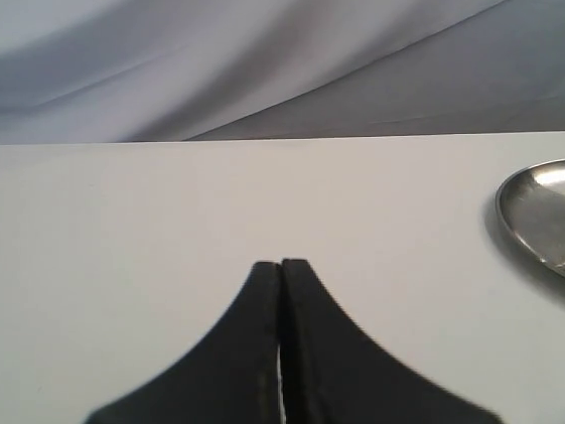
pixel (192, 0) observed depth (cm) = 96.2
pixel (111, 201) distance to camera (cm) = 57.4
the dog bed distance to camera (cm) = No dog bed visible.
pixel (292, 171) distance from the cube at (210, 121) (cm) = Not visible.
